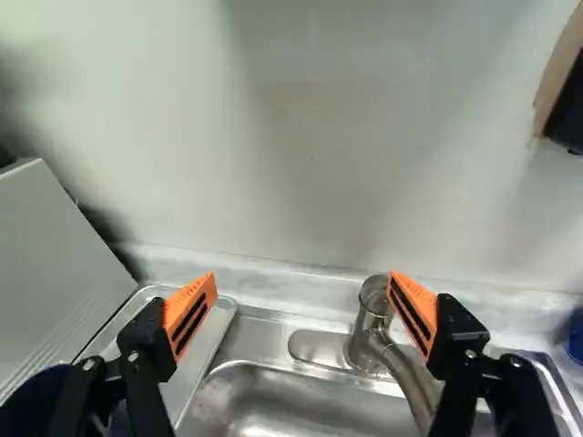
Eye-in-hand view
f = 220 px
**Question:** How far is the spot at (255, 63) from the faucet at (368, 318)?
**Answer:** ~0.33 metres

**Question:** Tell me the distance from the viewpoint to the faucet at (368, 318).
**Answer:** ~0.27 metres

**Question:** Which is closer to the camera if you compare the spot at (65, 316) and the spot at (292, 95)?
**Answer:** the spot at (292, 95)

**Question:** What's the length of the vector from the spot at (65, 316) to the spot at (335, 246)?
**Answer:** ~0.45 metres

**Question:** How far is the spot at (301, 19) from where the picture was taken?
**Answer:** ~0.21 metres

